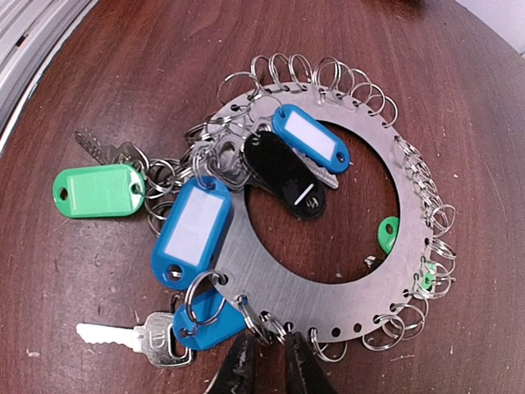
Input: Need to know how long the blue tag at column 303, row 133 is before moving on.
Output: 4.7 centimetres
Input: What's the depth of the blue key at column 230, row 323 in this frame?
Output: 10.2 centimetres
